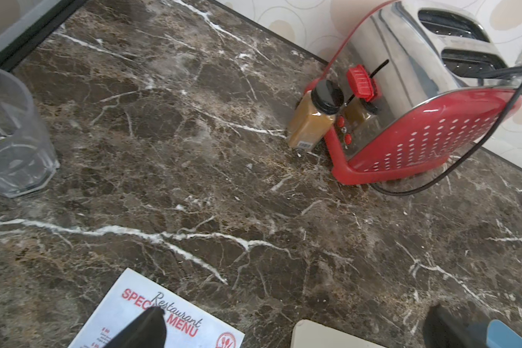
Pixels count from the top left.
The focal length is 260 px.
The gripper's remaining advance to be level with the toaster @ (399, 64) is 26.2 cm.
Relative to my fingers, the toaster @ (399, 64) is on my right.
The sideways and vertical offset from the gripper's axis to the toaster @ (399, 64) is 12.5 cm right and 5.9 cm up.
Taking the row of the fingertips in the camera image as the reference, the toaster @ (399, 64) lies above it.
